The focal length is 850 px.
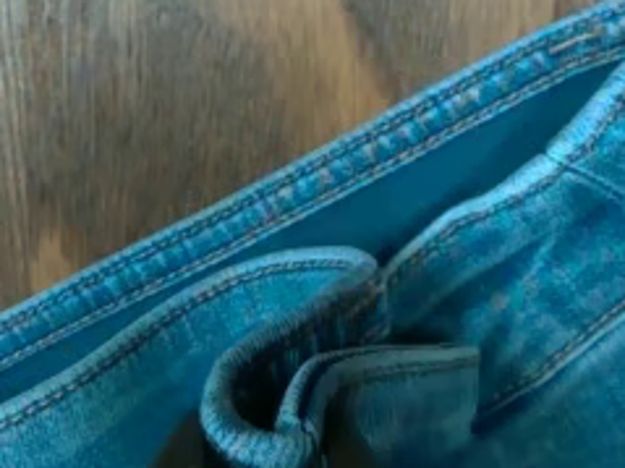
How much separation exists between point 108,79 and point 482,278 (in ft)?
0.26

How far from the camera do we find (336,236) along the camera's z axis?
15.9 centimetres

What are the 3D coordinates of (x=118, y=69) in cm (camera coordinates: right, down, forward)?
(-3.7, -3.2, 16.0)

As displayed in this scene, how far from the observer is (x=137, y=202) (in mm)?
167

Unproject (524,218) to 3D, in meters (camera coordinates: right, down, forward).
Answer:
(0.037, -0.003, 0.153)

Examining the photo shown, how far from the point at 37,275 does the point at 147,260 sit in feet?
0.09

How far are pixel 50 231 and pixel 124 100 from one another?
31 mm

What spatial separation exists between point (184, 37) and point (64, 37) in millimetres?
23

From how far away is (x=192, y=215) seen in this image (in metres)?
0.16

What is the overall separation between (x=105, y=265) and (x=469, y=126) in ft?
0.24

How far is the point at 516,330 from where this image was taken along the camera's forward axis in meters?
0.16

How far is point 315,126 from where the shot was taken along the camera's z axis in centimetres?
16.2

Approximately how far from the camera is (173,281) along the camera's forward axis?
161 millimetres

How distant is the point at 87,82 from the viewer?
16.1cm

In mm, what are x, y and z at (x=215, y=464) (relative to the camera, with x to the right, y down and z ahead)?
(-10, 22, 85)

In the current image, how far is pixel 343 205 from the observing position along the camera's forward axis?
0.16 meters

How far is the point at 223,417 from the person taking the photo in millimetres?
91

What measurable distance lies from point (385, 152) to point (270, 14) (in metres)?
0.03
